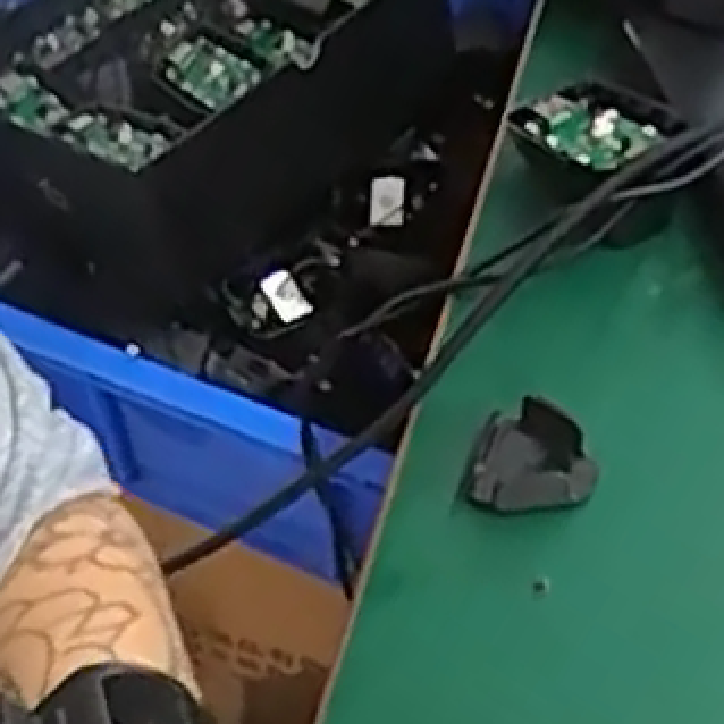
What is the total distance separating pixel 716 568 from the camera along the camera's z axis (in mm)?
424

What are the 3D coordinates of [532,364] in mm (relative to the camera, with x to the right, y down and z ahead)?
(58, 1, 474)

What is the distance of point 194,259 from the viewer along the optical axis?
78.7cm

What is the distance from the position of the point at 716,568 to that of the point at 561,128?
7.15 inches

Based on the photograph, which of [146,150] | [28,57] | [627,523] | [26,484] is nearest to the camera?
[26,484]

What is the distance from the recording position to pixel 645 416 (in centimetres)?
45.6

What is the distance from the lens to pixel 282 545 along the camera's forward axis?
0.805 metres

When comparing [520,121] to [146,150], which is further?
[146,150]

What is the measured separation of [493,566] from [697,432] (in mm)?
84

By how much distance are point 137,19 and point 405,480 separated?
0.488 meters

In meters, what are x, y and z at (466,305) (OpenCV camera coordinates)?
(0.038, -0.021, 0.510)

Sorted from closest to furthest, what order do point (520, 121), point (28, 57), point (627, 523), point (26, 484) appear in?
1. point (26, 484)
2. point (627, 523)
3. point (520, 121)
4. point (28, 57)

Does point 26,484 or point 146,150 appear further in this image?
point 146,150

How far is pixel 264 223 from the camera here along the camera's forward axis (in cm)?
81.1

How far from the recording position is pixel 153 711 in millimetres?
325

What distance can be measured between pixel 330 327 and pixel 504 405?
1.078 ft

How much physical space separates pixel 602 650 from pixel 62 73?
19.85 inches

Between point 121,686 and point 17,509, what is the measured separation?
6.6 centimetres

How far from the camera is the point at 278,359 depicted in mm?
761

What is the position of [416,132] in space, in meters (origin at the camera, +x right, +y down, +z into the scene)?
(0.033, -0.139, 0.856)

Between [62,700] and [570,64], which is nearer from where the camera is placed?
[62,700]

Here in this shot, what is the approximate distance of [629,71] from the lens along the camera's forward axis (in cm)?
56.1

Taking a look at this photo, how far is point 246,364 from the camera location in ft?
2.503
